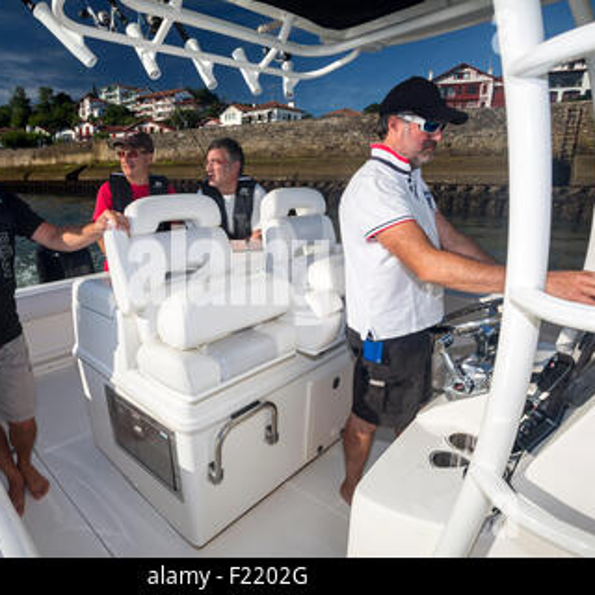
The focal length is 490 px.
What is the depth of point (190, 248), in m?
2.137
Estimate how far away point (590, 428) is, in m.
1.147
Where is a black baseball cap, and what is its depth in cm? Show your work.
Location: (421, 101)
Endpoints: (389, 93), (465, 114)
Size in pixels = √((465 − 389)² + (114 − 93)²) = 79 px
Actual size ≈ 27.6 cm
Depth = focal length × actual size ÷ size in pixels = 490 × 27.6 ÷ 79 = 171.2 cm
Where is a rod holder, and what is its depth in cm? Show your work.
Location: (144, 52)
Endpoints: (131, 23), (157, 77)
Size in pixels = √((157 − 131)² + (77 − 23)²) = 60 px
Actual size ≈ 26.6 cm
Depth = focal length × actual size ÷ size in pixels = 490 × 26.6 ÷ 60 = 217.2 cm
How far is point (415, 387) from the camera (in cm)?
195.7
